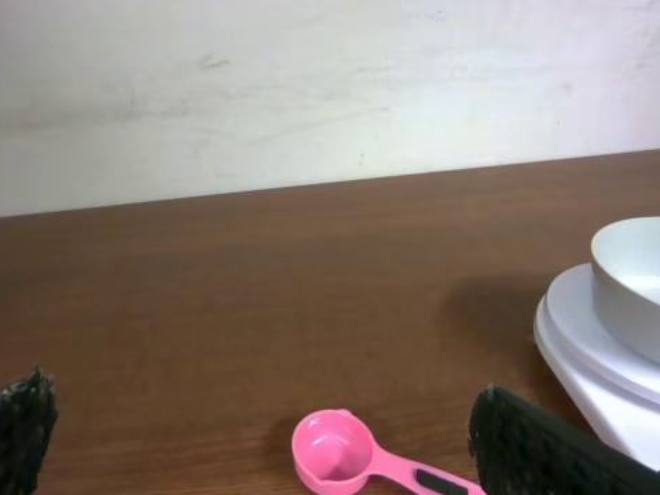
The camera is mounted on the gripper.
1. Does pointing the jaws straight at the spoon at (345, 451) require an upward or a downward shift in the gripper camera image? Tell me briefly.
Down, in the image.
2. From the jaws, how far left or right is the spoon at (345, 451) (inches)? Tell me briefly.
About 1.8 inches to the right.
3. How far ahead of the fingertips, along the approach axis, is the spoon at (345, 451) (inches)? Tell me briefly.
Around 4.3 inches forward.
